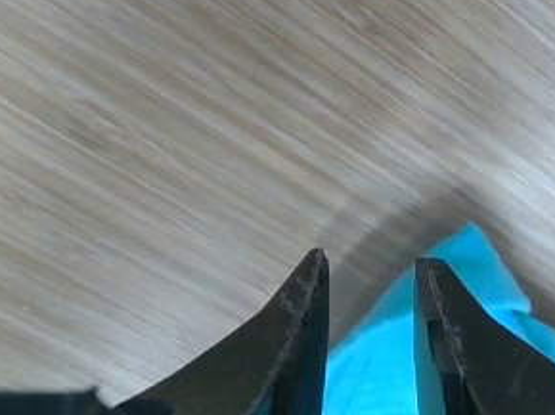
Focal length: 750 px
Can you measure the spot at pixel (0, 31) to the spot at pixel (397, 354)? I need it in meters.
0.125
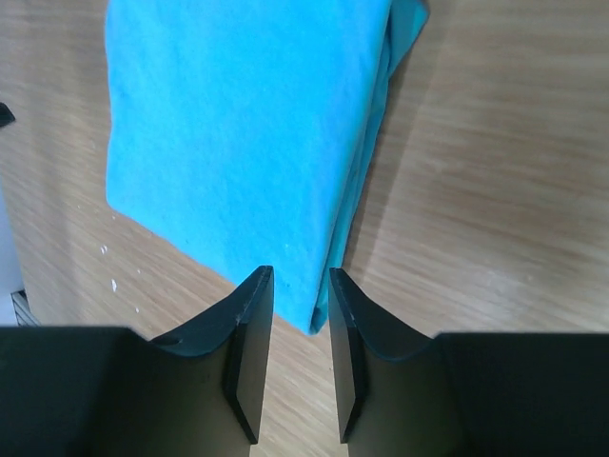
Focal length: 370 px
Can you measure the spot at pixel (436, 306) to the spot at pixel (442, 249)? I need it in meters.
0.030
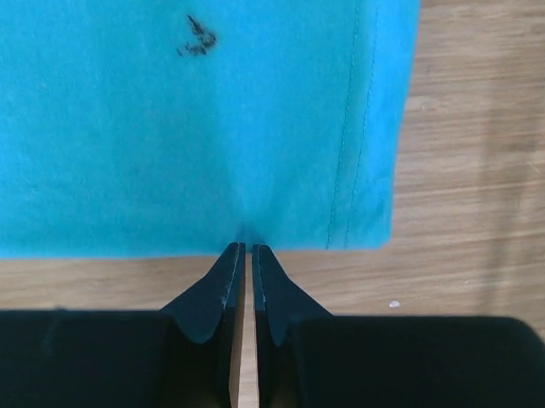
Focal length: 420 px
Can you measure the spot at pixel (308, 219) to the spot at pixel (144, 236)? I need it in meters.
0.061
